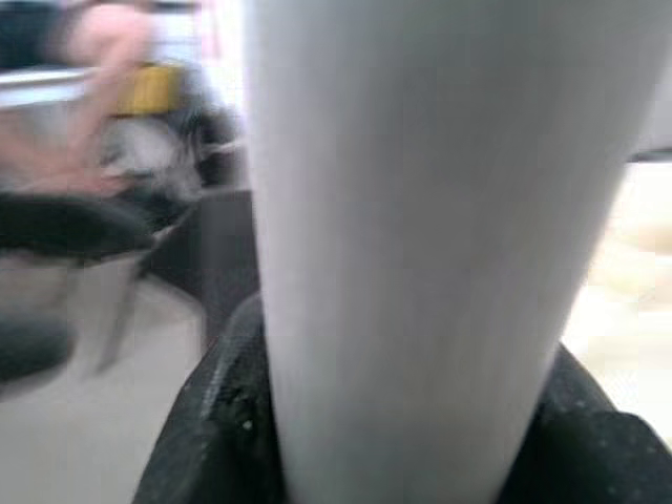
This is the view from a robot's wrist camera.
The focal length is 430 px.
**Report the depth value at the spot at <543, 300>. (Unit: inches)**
2.1 in

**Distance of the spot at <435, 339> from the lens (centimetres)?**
5.3 cm

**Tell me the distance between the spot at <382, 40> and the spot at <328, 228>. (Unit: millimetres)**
21 mm

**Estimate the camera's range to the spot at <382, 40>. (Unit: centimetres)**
4.2 cm

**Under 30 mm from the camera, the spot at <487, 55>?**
no

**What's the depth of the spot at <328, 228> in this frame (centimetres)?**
5.1 cm

